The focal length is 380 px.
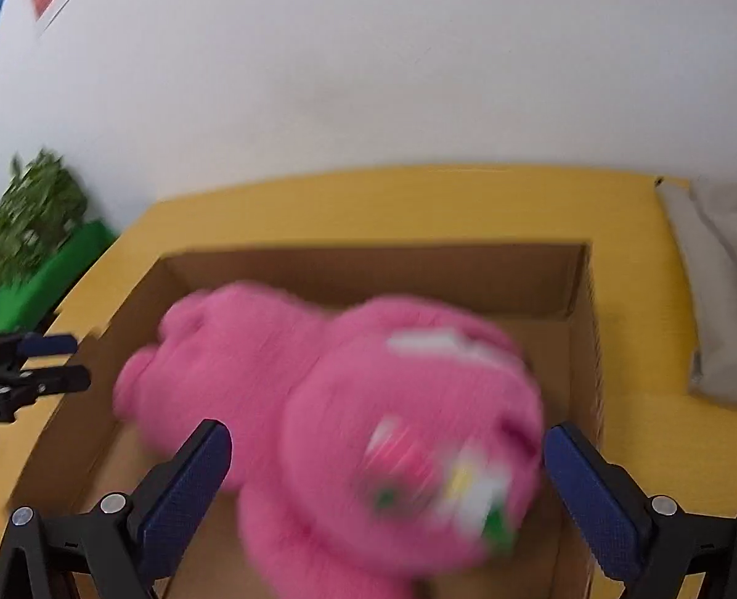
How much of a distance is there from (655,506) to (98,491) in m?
0.463

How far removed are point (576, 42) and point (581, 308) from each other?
377 millimetres

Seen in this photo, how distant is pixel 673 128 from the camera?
36.6 cm

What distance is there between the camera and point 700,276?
0.257m

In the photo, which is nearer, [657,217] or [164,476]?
[164,476]

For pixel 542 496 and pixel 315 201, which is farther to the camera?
pixel 315 201

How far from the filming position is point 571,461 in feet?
0.285

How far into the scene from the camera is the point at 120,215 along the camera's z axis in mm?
992

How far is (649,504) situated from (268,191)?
71.8 cm

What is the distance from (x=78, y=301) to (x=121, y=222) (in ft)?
1.577

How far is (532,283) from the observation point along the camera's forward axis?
0.285m

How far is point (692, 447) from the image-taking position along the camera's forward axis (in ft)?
0.620

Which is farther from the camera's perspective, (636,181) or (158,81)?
(158,81)

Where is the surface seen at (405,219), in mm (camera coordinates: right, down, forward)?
(47, -105, 488)

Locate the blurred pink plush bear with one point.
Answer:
(369,442)

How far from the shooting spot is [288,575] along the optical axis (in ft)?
0.542

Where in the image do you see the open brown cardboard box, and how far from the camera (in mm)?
(369, 272), 334 mm

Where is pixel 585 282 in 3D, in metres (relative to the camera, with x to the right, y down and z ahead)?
(0.160, -0.014, 0.249)

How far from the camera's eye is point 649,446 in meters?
0.206
